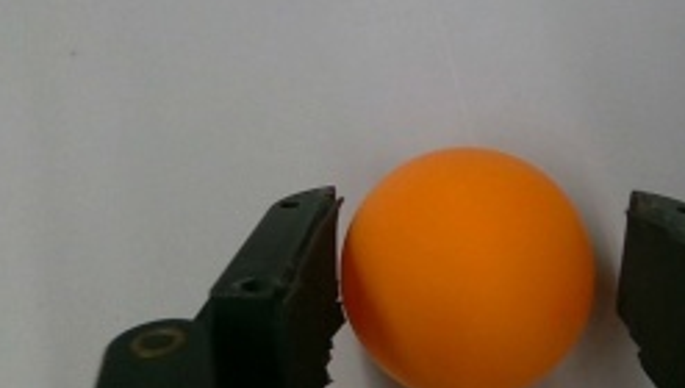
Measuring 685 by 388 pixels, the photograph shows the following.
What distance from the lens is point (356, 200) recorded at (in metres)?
0.124

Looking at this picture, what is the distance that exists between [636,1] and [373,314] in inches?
3.69

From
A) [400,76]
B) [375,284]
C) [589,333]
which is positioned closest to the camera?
[375,284]

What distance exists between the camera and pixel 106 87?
14.5 cm

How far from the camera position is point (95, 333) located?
129 mm

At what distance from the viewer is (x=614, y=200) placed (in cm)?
11.3

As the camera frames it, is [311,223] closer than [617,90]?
Yes

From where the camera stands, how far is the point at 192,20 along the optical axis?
145 millimetres

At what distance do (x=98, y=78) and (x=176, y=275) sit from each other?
5.1cm

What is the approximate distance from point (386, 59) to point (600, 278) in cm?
6.4

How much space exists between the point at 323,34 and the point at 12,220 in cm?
7.9

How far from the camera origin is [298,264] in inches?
2.92

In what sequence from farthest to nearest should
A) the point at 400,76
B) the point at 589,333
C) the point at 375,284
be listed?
the point at 400,76
the point at 589,333
the point at 375,284

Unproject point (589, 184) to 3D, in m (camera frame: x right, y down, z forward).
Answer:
(0.049, -0.002, 0.115)

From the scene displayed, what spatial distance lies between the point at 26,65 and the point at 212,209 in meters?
0.061

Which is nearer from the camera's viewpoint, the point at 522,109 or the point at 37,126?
the point at 522,109

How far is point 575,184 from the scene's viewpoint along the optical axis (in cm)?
11.5

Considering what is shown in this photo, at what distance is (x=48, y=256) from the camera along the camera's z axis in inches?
5.36

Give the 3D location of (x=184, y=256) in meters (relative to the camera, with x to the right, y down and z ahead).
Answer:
(-0.032, 0.013, 0.129)

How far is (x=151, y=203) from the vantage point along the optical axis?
134 millimetres

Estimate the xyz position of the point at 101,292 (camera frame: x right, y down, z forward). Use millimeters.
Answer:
(-49, 20, 131)

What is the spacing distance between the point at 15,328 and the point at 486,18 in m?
0.119

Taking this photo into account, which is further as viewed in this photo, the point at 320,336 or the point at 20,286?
the point at 20,286
